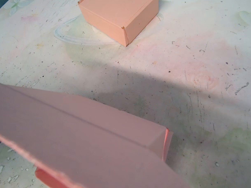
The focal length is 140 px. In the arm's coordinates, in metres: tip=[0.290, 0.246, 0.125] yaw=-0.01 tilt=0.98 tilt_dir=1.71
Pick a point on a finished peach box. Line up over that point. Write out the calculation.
Finished peach box: pixel (119, 11)
Where the gripper would land: (155, 167)
Offset right in the image ≈ -0.050 m
Offset up in the image ≈ 0.259 m
Image right, in the arm's axes = (cos(yaw), sin(yaw)) = (cos(-0.01), sin(-0.01)) = (1.000, -0.010)
Image up, in the arm's axes = (-sin(yaw), cos(yaw)) = (0.010, 1.000)
Move = offset right · image right + offset up · image up = -0.050 · (1.000, -0.010) + 0.259 · (0.010, 1.000) = (-0.047, 0.260) m
New position = tip + move = (0.290, 0.246) + (-0.047, 0.260) = (0.243, 0.506) m
Length of the move = √((-0.047)² + 0.260²) = 0.264 m
Already lined up (within 0.02 m)? 0.264 ≥ 0.02, so no
